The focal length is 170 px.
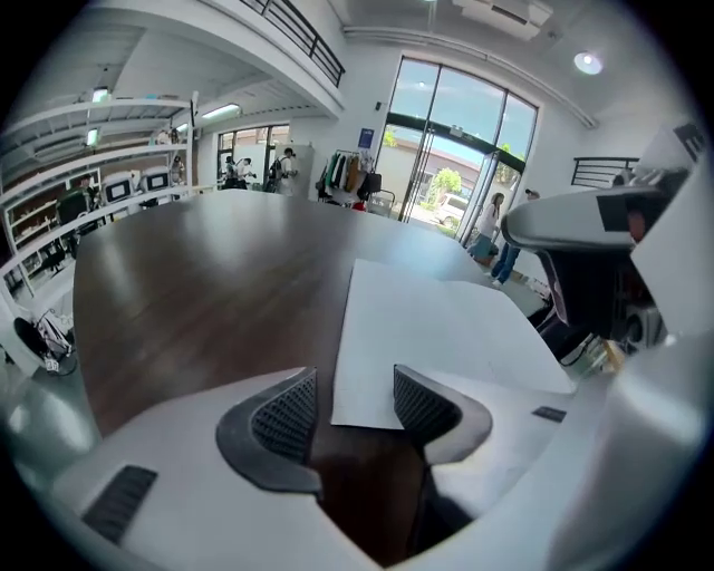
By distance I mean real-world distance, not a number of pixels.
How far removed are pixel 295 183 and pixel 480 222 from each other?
4.147m

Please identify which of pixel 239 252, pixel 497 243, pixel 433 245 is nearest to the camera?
pixel 239 252

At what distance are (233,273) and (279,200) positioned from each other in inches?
20.69

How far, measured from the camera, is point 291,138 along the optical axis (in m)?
3.386

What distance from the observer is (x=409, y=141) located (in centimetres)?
308.8

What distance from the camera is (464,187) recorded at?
334.2 cm

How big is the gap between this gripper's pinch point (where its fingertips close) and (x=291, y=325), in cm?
9.3

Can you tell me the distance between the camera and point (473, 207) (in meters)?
3.105

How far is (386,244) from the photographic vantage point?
1.254 feet

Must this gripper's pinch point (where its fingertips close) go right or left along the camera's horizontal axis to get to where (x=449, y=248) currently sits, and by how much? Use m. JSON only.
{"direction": "right", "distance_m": 0.292}

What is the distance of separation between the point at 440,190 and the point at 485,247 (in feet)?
6.025

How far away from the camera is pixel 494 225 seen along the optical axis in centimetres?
253.6

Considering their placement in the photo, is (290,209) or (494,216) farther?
(494,216)

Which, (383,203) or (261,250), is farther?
(383,203)

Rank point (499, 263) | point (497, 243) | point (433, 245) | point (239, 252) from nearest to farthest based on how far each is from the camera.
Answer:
point (239, 252)
point (433, 245)
point (499, 263)
point (497, 243)

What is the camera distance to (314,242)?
1.045 ft

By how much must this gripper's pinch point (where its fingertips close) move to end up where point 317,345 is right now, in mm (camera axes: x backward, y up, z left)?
(-46, -4, 44)

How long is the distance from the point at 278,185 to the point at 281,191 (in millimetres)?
148

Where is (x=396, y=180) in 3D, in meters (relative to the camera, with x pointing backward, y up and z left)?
(-3.631, 2.594, -1.017)

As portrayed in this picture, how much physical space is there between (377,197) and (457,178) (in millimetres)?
2055

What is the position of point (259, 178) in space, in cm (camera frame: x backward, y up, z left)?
(-425.1, 331.5, 293.1)

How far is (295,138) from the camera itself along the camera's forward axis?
337.2 centimetres

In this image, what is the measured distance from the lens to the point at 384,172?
11.826 ft

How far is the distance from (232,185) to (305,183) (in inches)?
70.79

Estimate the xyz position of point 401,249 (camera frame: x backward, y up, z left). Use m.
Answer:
(-0.379, 0.087, -0.108)
